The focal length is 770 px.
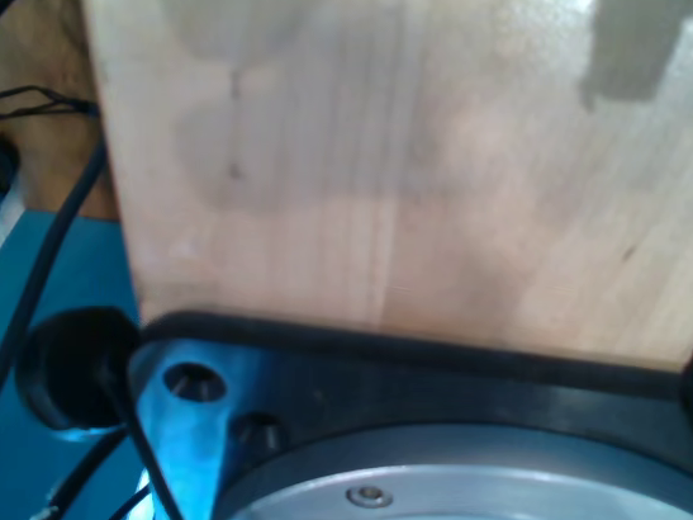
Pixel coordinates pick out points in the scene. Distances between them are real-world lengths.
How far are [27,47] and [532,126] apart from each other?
3.697 feet

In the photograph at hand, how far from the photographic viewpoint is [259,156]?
0.354ft

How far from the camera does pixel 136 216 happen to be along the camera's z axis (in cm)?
11.8

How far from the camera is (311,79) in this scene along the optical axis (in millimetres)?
99

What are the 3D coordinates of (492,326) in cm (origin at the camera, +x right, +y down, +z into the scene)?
(2.4, 1.1, 12.8)

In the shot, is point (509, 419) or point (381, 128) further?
point (509, 419)

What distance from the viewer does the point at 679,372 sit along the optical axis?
0.429 feet

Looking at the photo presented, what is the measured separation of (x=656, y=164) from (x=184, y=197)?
66mm

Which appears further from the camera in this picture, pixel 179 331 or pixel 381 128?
pixel 179 331

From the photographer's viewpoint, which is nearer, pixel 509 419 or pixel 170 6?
pixel 170 6

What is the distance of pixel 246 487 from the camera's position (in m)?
0.145

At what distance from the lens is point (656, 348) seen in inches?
5.03

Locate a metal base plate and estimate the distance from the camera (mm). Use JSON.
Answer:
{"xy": [460, 495], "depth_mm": 137}

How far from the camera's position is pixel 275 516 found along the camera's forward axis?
0.148 meters

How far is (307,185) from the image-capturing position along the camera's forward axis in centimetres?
11.1

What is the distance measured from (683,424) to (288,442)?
0.228 feet

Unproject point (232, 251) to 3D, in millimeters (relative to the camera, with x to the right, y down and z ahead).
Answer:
(-18, -1, 121)

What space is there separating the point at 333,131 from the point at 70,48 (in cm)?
108.1
